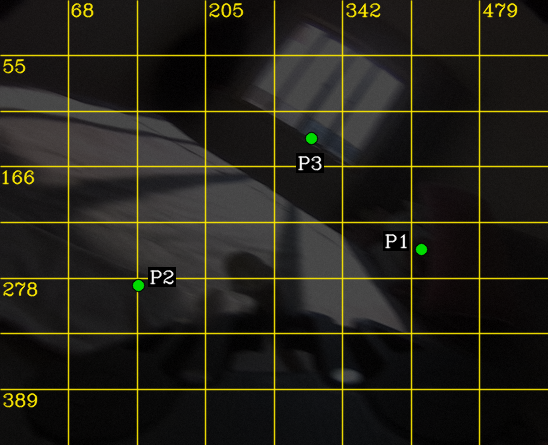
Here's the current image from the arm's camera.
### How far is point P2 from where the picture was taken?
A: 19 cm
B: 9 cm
A: 19 cm

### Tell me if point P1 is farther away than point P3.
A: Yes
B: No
B: No

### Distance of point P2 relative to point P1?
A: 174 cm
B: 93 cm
B: 93 cm

